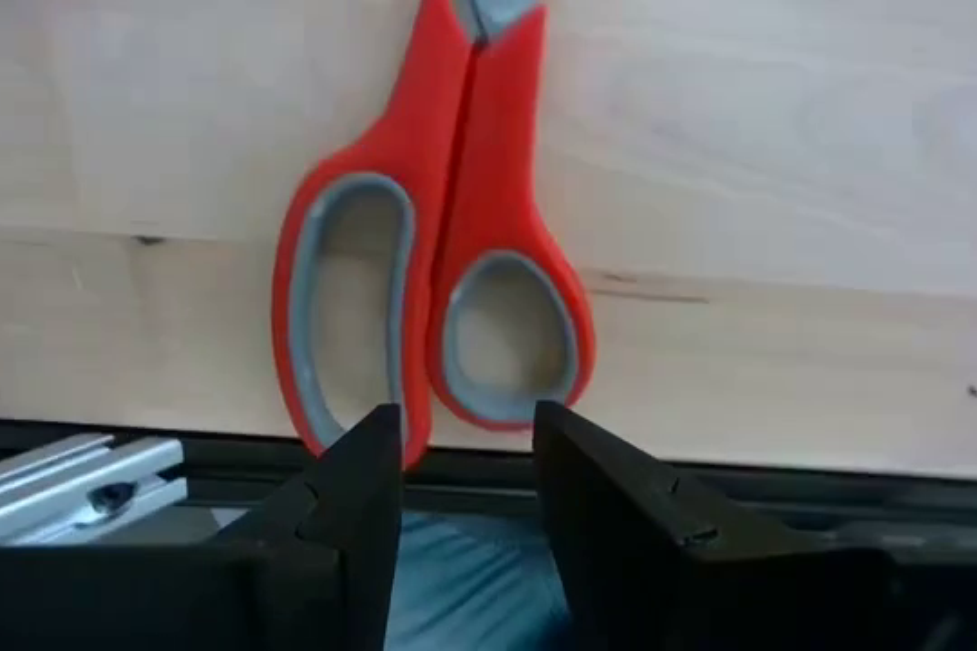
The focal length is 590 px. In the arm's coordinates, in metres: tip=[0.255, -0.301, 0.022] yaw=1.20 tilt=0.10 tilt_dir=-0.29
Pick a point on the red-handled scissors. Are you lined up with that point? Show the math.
Red-handled scissors: at (429, 272)
Spot straight below the gripper: (464, 340)
Gap right in the image ~ -0.009 m
Gap up in the image ~ 0.019 m
Image right, in the arm's axes = (cos(yaw), sin(yaw)) = (cos(1.20), sin(1.20)) = (0.362, 0.932)
Image up, in the arm's axes = (-sin(yaw), cos(yaw)) = (-0.932, 0.362)
Move = gap right * image right + gap up * image up = -0.009 * (0.362, 0.932) + 0.019 * (-0.932, 0.362) = (-0.021, -0.002) m
New position = tip + move = (0.255, -0.301) + (-0.021, -0.002) = (0.234, -0.303) m
Length of the move = sqrt((-0.021)**2 + (-0.002)**2) = 0.021 m
Lined up (within 0.02 m)? 0.021 >= 0.02, so no
